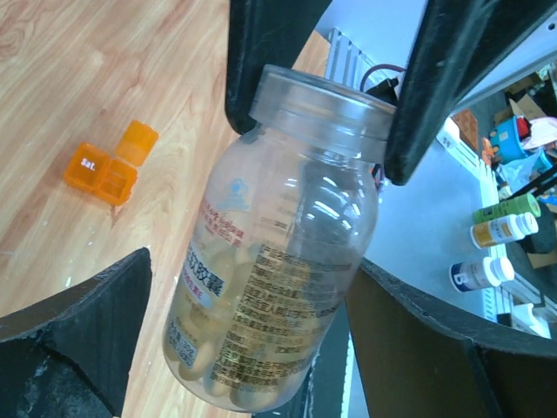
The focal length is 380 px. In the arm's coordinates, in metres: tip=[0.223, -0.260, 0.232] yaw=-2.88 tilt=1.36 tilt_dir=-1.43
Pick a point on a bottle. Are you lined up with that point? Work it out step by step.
Bottle: pixel (287, 215)
Going straight down, the gripper lands at: (246, 256)
Gap right in the image: about -0.025 m (measured in the arm's xy plane; from this camera angle, the point appears right of the landing spot)
Gap up in the image: about -0.011 m (measured in the arm's xy plane; from this camera angle, the point appears above the landing spot)
Image right, in the arm's axes = (cos(yaw), sin(yaw)) = (cos(-2.88), sin(-2.88)) = (-0.966, -0.259)
Image up, in the arm's axes = (-sin(yaw), cos(yaw)) = (0.259, -0.966)
Move = gap right * image right + gap up * image up = -0.025 * (-0.966, -0.259) + (-0.011) * (0.259, -0.966) = (0.021, 0.017) m
Target = tip + move = (0.223, -0.260) + (0.021, 0.017) = (0.244, -0.243) m
Length of the move = sqrt(0.021^2 + 0.017^2) = 0.027 m
Lined up (within 0.02 m)? 0.027 >= 0.02, so no
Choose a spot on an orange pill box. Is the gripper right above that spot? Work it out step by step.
Orange pill box: pixel (103, 176)
Going straight down, the gripper lands at: (246, 256)
Gap right in the image: about -0.033 m
Gap up in the image: about 0.125 m
Image right, in the arm's axes = (cos(yaw), sin(yaw)) = (cos(-2.88), sin(-2.88)) = (-0.966, -0.259)
Image up, in the arm's axes = (-sin(yaw), cos(yaw)) = (0.259, -0.966)
Move = gap right * image right + gap up * image up = -0.033 * (-0.966, -0.259) + 0.125 * (0.259, -0.966) = (0.064, -0.112) m
Target = tip + move = (0.223, -0.260) + (0.064, -0.112) = (0.287, -0.372) m
Length of the move = sqrt(0.064^2 + (-0.112)^2) = 0.129 m
Lined up (within 0.02 m)? 0.129 >= 0.02, so no
